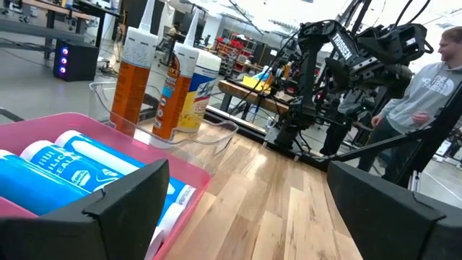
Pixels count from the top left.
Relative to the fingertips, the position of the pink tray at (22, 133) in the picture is higher.
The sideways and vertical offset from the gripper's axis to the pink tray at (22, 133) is 28.8 cm to the left and 5.0 cm down.
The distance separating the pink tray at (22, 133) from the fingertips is 34.7 cm.
